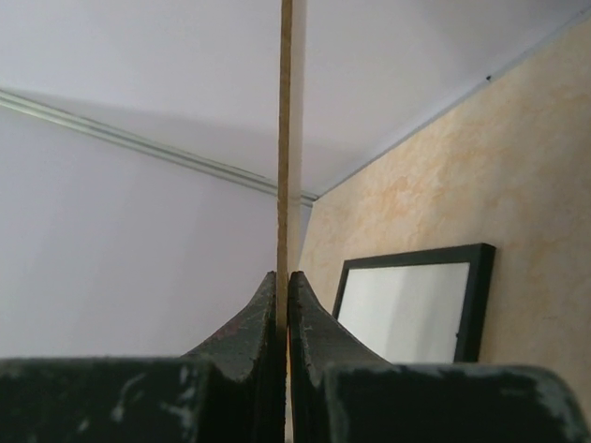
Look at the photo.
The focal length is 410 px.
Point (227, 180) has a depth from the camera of 1065 mm.
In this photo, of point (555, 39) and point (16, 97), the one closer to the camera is point (555, 39).
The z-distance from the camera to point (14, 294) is 888 mm.
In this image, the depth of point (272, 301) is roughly 112 mm.
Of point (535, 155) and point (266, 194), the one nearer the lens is point (535, 155).
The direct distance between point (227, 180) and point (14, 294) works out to 548 mm.
